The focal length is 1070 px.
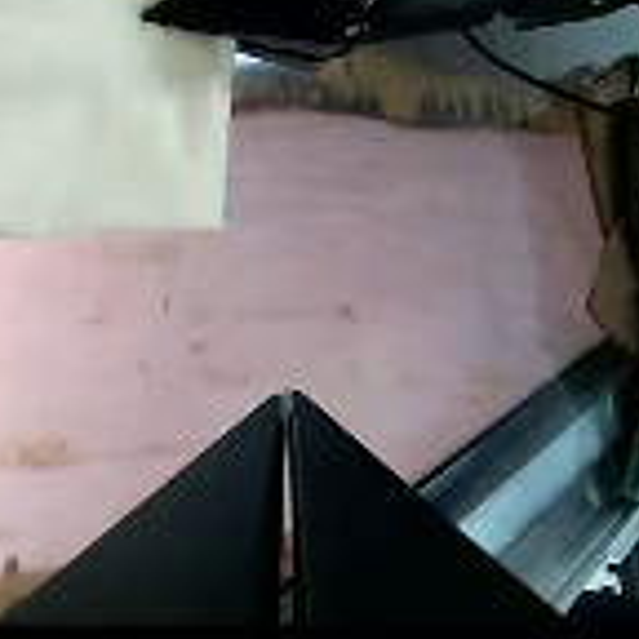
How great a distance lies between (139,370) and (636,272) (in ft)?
1.76

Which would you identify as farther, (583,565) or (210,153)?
(583,565)

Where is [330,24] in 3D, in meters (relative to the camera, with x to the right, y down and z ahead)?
(0.005, -0.123, 0.441)

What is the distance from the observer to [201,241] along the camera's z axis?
0.48 m

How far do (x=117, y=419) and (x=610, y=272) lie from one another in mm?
528

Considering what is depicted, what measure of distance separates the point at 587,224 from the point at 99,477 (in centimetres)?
52.1

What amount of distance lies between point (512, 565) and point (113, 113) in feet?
1.42

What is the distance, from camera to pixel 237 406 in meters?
0.49

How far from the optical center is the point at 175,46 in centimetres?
45.2

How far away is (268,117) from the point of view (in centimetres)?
51.2

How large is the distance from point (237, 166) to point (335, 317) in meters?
0.11

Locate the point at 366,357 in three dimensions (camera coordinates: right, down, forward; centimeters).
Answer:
(2.5, 2.1, 58.6)

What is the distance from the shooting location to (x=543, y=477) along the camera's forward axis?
76.1cm

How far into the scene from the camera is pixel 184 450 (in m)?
0.47

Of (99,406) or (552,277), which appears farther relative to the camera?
(552,277)

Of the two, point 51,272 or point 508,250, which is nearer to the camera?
point 51,272

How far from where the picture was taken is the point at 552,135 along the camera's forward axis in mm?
783

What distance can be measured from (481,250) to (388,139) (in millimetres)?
129

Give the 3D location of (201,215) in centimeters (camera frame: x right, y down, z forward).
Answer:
(-5.2, -4.6, 47.2)

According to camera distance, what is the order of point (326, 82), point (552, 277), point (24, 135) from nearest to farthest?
point (24, 135) → point (326, 82) → point (552, 277)

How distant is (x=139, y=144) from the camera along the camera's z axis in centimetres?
43.7

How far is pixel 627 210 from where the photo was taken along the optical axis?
2.800 feet

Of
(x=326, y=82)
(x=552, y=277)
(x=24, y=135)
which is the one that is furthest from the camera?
(x=552, y=277)
